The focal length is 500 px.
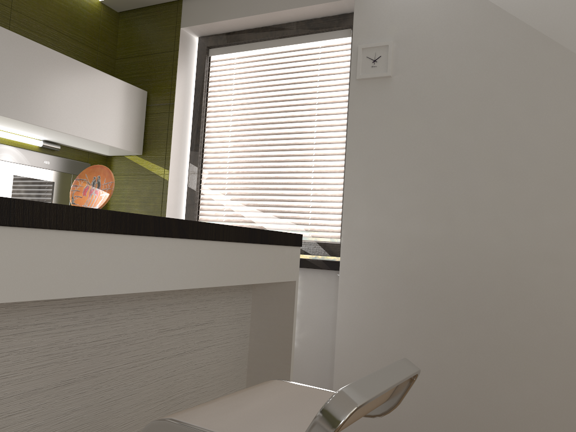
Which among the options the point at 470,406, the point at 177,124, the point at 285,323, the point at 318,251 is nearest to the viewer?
the point at 285,323

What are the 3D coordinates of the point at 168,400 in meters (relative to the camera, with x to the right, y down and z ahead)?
(-0.40, 0.62, 1.67)

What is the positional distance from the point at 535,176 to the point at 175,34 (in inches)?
93.9

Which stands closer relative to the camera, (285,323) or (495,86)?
(285,323)

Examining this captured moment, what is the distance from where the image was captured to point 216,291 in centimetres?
191

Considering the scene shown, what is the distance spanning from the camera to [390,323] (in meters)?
2.42

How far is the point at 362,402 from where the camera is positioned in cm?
79

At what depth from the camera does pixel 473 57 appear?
7.73 feet

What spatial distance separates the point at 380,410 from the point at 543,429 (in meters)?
1.40

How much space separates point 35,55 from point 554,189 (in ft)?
8.58

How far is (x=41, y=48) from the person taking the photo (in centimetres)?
264

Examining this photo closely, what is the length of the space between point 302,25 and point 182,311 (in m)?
2.07

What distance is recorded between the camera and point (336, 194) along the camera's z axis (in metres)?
2.93

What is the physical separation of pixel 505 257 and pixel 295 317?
980 millimetres

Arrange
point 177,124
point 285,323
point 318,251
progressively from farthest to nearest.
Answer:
point 177,124, point 318,251, point 285,323

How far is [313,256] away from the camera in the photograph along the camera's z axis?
1293cm

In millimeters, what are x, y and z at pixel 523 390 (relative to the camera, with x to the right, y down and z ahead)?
(1013, 749, 2147)

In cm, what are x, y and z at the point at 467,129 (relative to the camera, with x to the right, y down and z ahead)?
(84, -41, 234)

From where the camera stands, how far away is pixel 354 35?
104 inches

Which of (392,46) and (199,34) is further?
(199,34)

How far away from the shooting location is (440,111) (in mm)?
2402

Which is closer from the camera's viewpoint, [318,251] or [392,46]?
[392,46]

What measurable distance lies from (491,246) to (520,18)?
3.44ft
